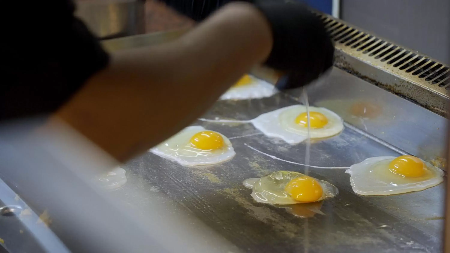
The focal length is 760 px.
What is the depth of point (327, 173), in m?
0.850
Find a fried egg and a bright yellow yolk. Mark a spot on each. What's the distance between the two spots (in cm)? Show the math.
Fried egg: at (393, 175), depth ≈ 83.3 cm
Bright yellow yolk: at (304, 189), depth ≈ 79.1 cm
Offset across the image ≈ 10.3 cm
Depth offset = 83.3 - 79.1 = 4.2 cm
Total distance = √(offset across the image² + depth offset²) = √(10.3² + 4.2²) = 11.1 cm
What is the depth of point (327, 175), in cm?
84.5
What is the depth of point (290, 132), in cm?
93.2
